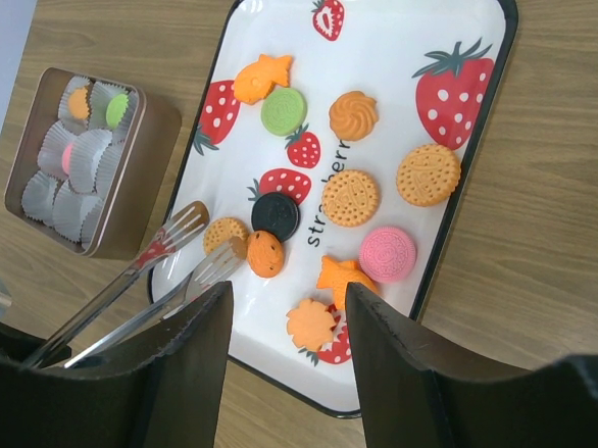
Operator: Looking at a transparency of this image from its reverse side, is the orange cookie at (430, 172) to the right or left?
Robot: Left.
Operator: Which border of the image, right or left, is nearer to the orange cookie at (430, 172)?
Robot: Right.
